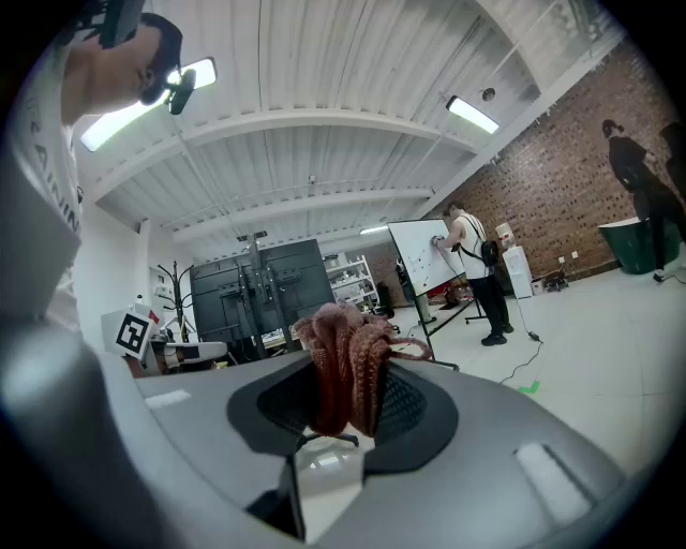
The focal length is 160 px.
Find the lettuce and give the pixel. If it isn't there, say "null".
null

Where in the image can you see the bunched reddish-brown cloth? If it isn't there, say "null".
(345, 360)

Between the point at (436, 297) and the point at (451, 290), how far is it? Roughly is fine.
0.4m.

